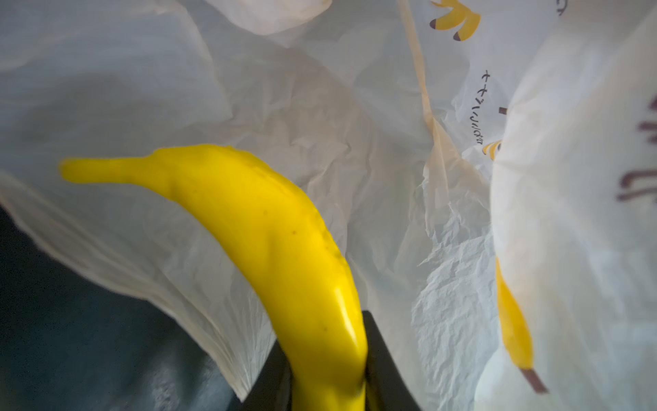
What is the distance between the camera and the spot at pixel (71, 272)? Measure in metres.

0.121 metres.

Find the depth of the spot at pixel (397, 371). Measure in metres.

0.069 metres.

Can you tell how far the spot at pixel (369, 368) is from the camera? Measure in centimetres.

7.2 centimetres.

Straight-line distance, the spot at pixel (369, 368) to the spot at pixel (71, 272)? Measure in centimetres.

15.7 centimetres.

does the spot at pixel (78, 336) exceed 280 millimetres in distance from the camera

No.

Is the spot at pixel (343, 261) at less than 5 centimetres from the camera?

No.

